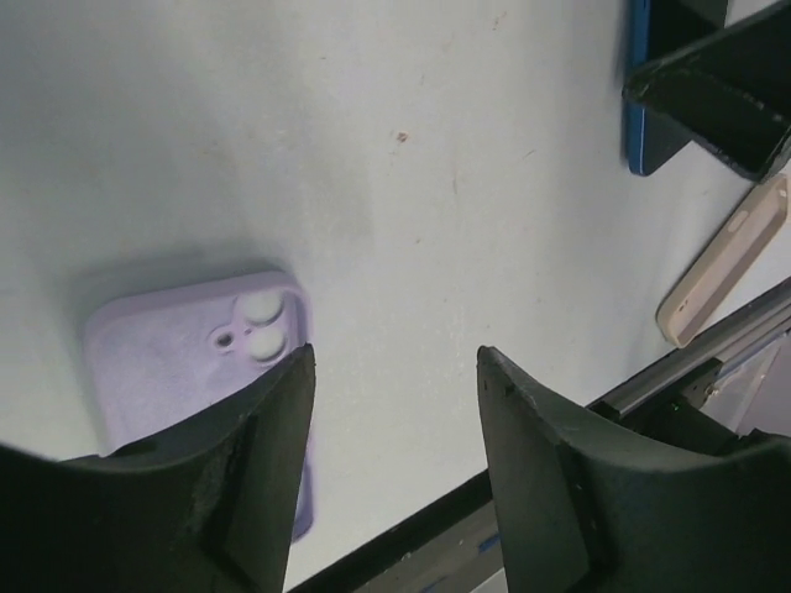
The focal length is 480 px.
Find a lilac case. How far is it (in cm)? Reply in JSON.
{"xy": [168, 352], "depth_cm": 16.8}
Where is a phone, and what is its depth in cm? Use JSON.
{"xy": [665, 25], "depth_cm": 21.8}
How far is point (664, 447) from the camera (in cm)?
7.2
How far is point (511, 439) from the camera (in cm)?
10.3
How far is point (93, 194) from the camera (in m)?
0.134
